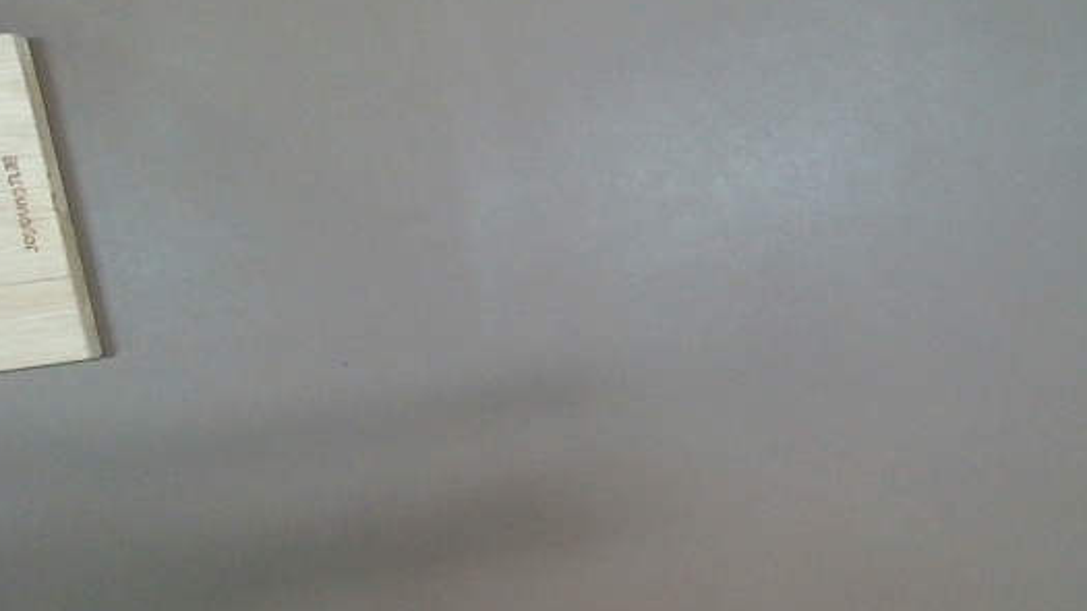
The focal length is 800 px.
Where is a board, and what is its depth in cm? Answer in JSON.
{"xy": [30, 301], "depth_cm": 59.6}
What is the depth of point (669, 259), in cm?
62.0
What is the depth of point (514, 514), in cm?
65.0
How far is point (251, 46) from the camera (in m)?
0.588
